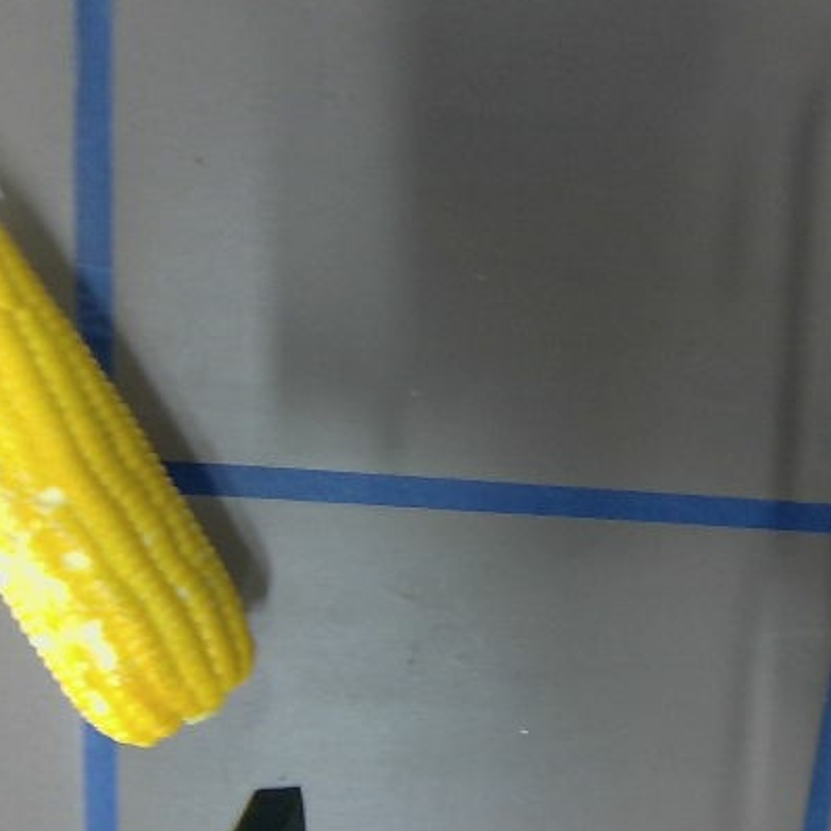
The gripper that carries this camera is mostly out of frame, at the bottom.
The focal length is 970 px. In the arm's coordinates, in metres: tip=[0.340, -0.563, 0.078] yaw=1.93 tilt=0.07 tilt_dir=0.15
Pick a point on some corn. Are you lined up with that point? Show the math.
Corn: pixel (63, 504)
Spot straight below the gripper: (568, 572)
Gap right in the image ≈ -0.128 m
Gap up in the image ≈ 0.031 m
Image right, in the arm's axes = (cos(yaw), sin(yaw)) = (cos(1.93), sin(1.93)) = (-0.352, 0.936)
Image up, in the arm's axes = (-sin(yaw), cos(yaw)) = (-0.936, -0.352)
Move = gap right × image right + gap up × image up = -0.128 × (-0.352, 0.936) + 0.031 × (-0.936, -0.352) = (0.016, -0.131) m
New position = tip + move = (0.340, -0.563) + (0.016, -0.131) = (0.356, -0.694) m
Length of the move = √(0.016² + (-0.131)²) = 0.132 m
Lined up (within 0.02 m)? 0.132 ≥ 0.02, so no
